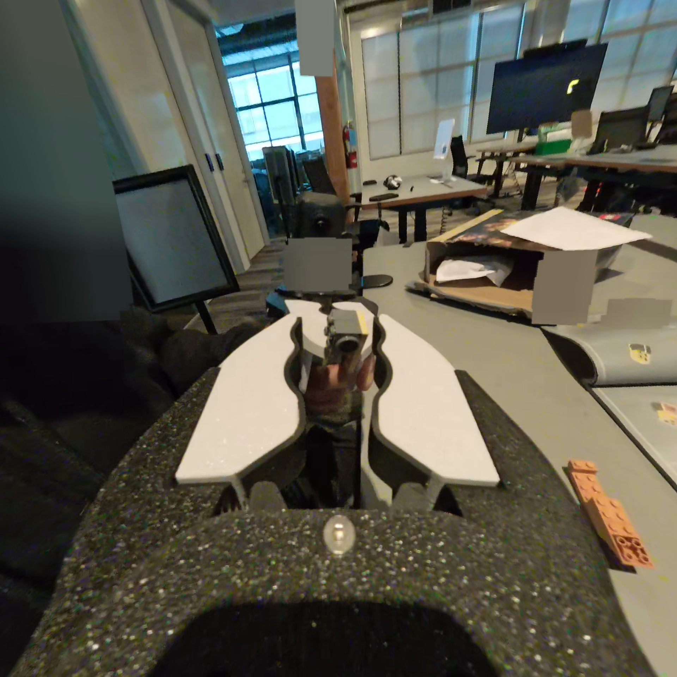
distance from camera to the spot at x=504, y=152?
3.87 metres.

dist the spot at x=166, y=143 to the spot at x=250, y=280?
1.33 metres.

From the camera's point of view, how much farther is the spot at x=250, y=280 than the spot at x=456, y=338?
2.72 metres.

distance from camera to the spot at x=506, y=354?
0.37 metres.

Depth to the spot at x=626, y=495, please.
0.22 metres.

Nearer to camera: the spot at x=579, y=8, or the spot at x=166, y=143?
The spot at x=166, y=143.

